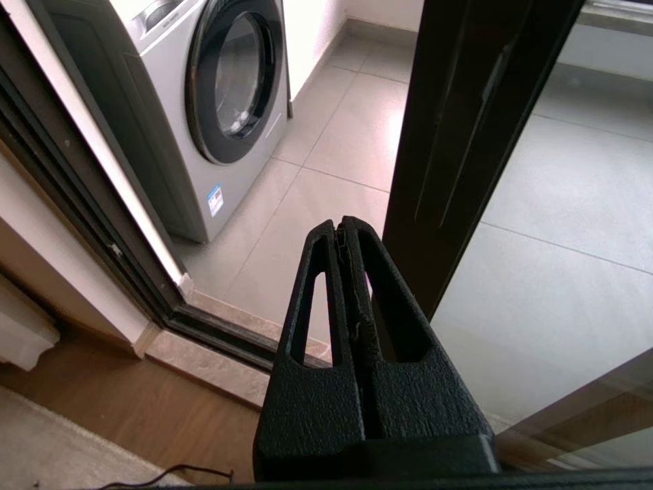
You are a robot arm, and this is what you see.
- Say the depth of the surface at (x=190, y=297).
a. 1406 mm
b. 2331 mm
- a
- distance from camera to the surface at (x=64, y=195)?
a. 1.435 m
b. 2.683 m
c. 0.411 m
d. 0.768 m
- d
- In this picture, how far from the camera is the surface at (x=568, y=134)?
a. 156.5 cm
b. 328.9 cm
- a
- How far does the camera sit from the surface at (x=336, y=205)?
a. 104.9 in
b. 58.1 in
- b
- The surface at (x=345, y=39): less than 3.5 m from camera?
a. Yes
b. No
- a
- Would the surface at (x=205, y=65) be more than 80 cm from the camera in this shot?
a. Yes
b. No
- a
